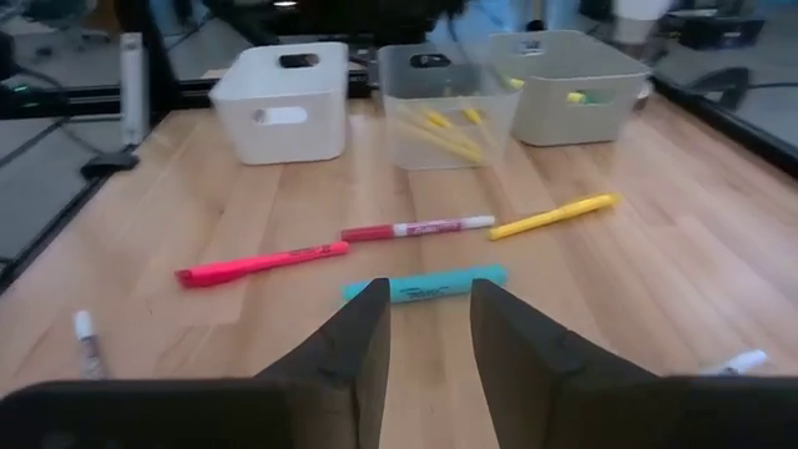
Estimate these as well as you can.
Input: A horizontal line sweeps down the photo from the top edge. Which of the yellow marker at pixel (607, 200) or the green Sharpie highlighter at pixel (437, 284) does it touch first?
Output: the yellow marker
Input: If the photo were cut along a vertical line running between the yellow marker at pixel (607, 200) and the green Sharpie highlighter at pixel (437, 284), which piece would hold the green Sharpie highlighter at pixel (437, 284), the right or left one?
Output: left
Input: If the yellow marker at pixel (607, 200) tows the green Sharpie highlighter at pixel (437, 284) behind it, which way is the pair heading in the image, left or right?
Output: right
